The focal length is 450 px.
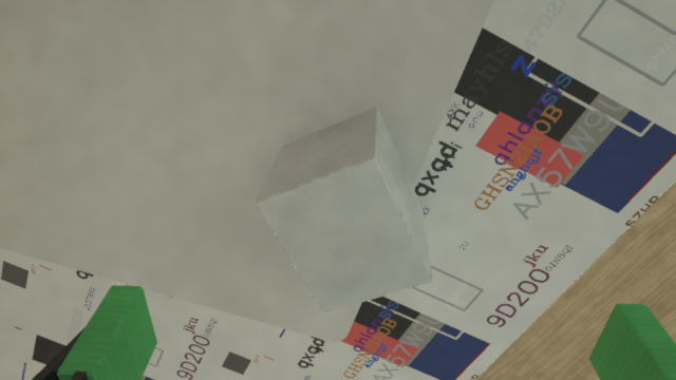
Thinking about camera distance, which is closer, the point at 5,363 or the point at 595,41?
the point at 595,41

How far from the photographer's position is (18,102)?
0.884ft

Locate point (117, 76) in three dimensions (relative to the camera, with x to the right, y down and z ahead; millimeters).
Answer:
(-125, -64, 256)

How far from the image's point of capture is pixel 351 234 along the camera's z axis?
21.1cm

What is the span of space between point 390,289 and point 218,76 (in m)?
0.148

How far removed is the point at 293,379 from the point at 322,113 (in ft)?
0.760

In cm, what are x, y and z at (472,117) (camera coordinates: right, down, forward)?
(7.5, -4.0, 25.1)

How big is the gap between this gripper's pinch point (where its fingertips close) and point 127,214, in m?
0.245

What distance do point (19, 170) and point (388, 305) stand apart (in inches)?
10.34

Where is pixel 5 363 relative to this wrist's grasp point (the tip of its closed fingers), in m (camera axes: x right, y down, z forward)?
(-0.300, 0.120, 0.285)

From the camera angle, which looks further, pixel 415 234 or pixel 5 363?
pixel 5 363

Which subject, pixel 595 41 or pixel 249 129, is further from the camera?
pixel 249 129

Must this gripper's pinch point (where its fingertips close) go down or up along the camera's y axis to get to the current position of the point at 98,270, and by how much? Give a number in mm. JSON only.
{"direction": "down", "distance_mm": 26}

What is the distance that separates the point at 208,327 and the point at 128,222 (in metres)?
0.105

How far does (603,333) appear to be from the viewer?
0.354 ft

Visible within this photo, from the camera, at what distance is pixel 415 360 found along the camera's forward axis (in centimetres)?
34.6

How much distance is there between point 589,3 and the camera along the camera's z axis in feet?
0.716

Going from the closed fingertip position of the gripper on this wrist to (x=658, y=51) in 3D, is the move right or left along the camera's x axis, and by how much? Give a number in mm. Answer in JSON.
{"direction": "right", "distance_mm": 151}

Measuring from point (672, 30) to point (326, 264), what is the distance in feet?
0.670

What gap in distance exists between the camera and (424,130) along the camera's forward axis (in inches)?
10.02

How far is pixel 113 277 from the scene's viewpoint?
33.1 cm

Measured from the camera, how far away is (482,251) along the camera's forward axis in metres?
0.293

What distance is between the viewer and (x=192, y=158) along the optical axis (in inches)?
10.91

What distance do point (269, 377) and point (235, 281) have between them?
0.104 meters

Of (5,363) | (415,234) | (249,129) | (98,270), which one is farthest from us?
(5,363)

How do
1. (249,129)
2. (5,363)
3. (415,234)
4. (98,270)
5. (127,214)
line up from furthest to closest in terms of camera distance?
(5,363), (98,270), (127,214), (249,129), (415,234)

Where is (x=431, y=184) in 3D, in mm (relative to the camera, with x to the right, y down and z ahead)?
(57, -4, 273)
